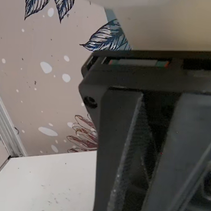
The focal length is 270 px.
Q1. Depth to point x=102, y=100, please. No need to be exact.
A1. 12 centimetres

Q2. Estimate how far from the lens point x=131, y=159 is. No need to be exact.
A2. 11 centimetres

Q3. distance camera point x=203, y=62
No need to be exact.
A3. 12 centimetres

Q4. For my depth test, please say which of point x=27, y=184 and point x=71, y=122 is the farther object.
A4. point x=71, y=122

